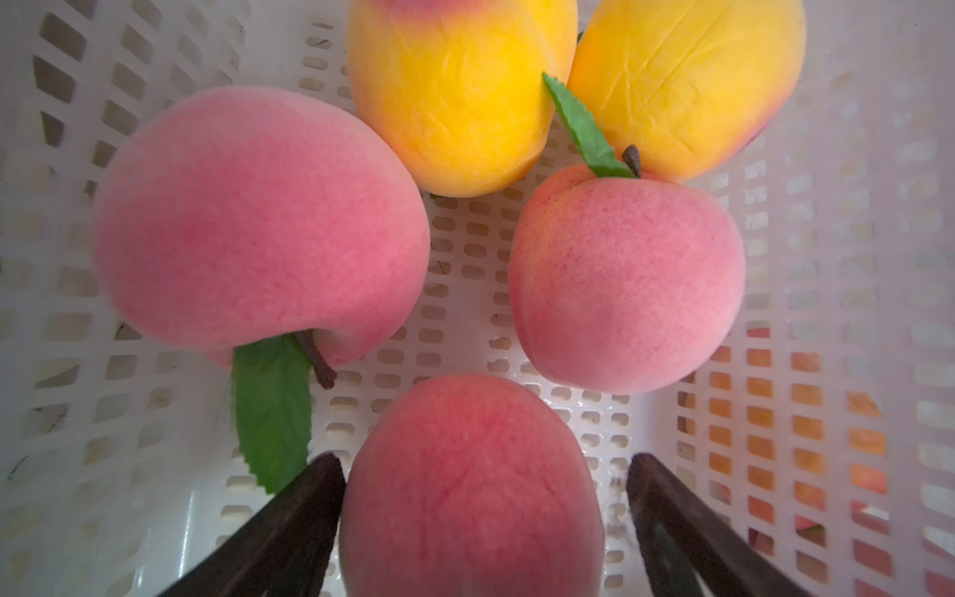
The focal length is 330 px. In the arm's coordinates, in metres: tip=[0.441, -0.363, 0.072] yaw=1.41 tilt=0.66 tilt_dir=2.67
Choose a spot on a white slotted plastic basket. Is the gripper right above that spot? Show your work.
White slotted plastic basket: pixel (853, 206)
Spot straight below the gripper: (480, 476)
Gap right in the picture ≈ 0.128 m
Gap up in the picture ≈ 0.079 m
Picture right, in the arm's axes = (cos(yaw), sin(yaw)) = (cos(1.41), sin(1.41)) = (0.160, 0.987)
Picture up, in the arm's axes = (-sin(yaw), cos(yaw)) = (-0.987, 0.160)
Move = gap right * picture right + gap up * picture up = 0.128 * (0.160, 0.987) + 0.079 * (-0.987, 0.160) = (-0.057, 0.139) m
New position = tip + move = (0.441, -0.363) + (-0.057, 0.139) = (0.384, -0.224) m
Length of the move = sqrt((-0.057)^2 + 0.139^2) = 0.150 m
Lined up (within 0.02 m)? 0.150 >= 0.02, so no
